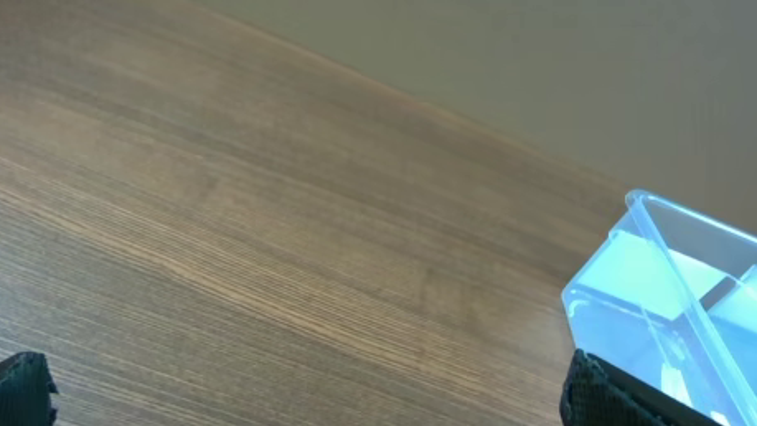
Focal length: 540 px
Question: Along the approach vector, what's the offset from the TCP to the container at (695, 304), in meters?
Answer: Still 0.155 m.

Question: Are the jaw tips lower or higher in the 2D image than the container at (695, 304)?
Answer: The jaw tips are lower in the 2D image.

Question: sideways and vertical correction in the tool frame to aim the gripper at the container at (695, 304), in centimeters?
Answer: It's 20.5 cm to the right and 10.6 cm down.

